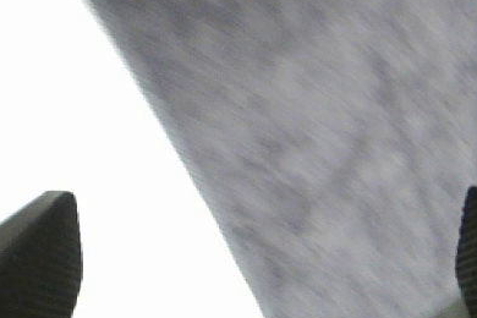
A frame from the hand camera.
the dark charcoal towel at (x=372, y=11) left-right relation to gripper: right
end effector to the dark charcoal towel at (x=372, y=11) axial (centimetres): 15
